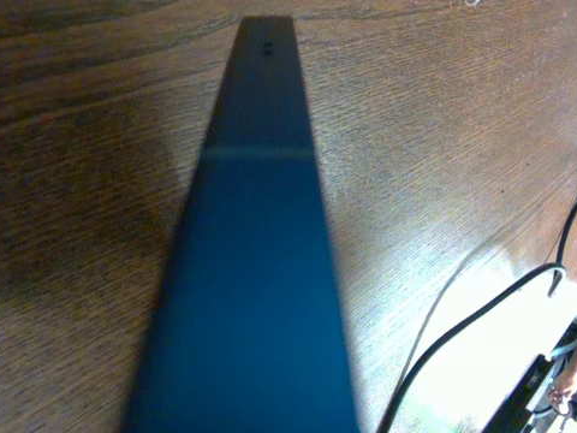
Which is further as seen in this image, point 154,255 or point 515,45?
point 515,45

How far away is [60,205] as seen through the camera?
8.1cm

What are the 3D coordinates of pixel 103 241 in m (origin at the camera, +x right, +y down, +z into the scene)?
(-0.043, 0.006, 0.090)

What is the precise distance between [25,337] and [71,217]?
30 mm

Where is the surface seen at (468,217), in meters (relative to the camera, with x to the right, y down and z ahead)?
(0.101, 0.000, 0.224)

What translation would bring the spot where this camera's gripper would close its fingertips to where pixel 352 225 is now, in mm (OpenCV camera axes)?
(29, -30, 58)

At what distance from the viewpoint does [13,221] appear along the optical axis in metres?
0.076

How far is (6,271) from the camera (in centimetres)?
7.8

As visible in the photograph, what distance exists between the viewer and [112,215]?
0.090 meters

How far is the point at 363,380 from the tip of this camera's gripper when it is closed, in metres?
0.126

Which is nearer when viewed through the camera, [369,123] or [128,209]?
[128,209]

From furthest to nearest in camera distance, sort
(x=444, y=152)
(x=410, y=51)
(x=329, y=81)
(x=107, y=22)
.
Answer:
(x=444, y=152) → (x=410, y=51) → (x=329, y=81) → (x=107, y=22)

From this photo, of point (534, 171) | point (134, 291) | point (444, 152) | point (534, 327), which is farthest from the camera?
point (534, 327)

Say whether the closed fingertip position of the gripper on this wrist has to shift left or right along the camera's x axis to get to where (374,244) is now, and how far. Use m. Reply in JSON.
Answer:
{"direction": "right", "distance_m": 0.041}

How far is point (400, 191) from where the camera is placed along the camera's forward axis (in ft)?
0.553

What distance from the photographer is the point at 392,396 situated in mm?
235

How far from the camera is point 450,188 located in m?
0.198

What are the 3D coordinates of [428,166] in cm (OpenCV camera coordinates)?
(6.3, -2.2, 17.7)

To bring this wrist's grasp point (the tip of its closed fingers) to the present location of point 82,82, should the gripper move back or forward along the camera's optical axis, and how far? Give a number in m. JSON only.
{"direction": "back", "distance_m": 0.018}

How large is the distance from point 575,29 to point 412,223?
175mm

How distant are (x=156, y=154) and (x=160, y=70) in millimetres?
19

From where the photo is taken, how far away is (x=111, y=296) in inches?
3.77

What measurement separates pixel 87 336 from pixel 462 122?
0.577 ft

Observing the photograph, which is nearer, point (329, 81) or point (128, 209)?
point (128, 209)

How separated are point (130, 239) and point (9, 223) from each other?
2.6 centimetres

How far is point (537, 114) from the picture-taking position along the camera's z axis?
9.63 inches

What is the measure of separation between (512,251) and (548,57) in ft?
0.463
